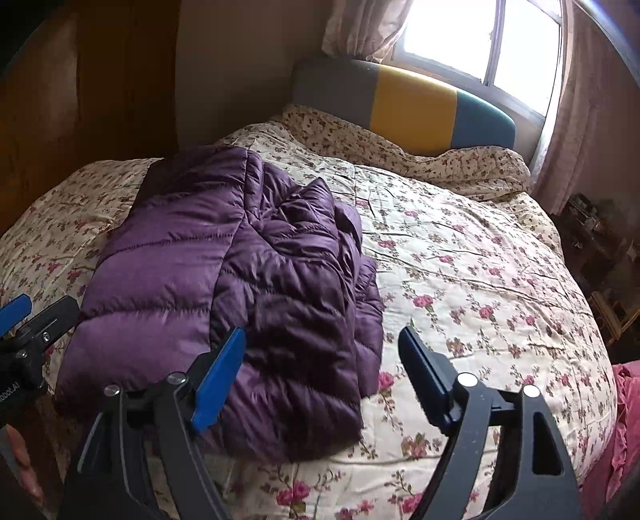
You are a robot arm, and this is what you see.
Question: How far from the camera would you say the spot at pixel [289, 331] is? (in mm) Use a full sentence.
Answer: Measured from the camera, the spot at pixel [289, 331] is 119 mm away.

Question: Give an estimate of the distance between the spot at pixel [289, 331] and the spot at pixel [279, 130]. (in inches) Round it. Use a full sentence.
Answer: The distance separating the spot at pixel [289, 331] and the spot at pixel [279, 130] is roughly 36 in.

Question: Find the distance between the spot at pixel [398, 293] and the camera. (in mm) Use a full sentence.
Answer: Looking through the camera, the spot at pixel [398, 293] is about 281 mm away.

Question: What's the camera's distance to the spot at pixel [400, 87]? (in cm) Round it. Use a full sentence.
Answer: Looking through the camera, the spot at pixel [400, 87] is about 81 cm away.

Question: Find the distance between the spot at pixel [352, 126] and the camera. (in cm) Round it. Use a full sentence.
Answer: Measured from the camera, the spot at pixel [352, 126] is 89 cm away.

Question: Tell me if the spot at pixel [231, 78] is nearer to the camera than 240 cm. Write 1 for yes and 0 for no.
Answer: 1

